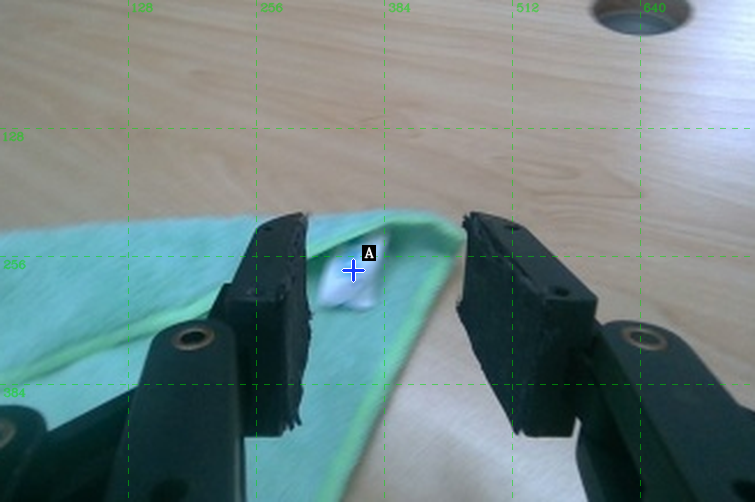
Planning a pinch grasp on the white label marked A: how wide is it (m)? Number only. 0.022
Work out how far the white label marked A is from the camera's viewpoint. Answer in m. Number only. 0.203
